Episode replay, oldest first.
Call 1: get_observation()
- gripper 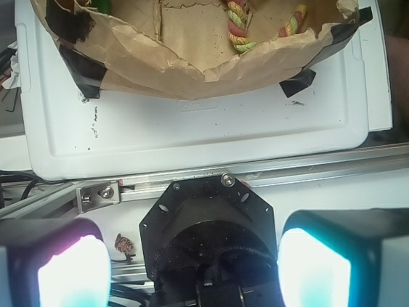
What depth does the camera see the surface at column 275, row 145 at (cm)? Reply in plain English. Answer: 28.5 centimetres.
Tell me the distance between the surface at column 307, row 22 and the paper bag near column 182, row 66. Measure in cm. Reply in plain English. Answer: Around 19.6 centimetres, point to point.
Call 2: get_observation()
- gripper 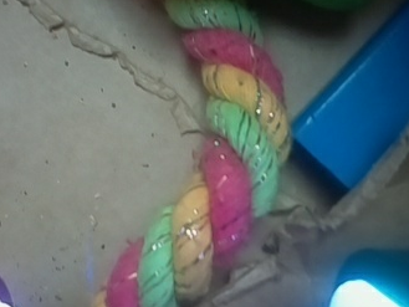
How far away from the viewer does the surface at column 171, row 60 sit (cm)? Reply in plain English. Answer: About 10.5 centimetres.
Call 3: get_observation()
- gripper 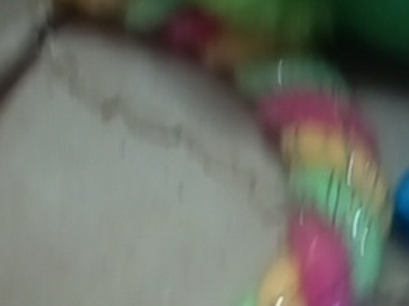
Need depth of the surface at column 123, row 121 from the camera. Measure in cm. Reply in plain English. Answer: The depth is 11.8 centimetres.
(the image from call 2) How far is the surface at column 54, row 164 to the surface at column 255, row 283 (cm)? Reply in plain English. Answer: Around 5.8 centimetres, point to point.
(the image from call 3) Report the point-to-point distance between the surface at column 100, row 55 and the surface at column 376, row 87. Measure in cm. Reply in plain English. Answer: They're about 6.2 centimetres apart.
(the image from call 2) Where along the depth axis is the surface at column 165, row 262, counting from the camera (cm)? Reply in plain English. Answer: Roughly 7.9 centimetres from the viewpoint.
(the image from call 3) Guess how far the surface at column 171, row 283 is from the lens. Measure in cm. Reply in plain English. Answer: I'd say 10.7 centimetres.
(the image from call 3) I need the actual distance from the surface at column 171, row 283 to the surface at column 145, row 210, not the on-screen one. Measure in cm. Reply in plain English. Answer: Around 1.7 centimetres, point to point.
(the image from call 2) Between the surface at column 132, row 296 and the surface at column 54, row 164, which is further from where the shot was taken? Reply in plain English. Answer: the surface at column 54, row 164
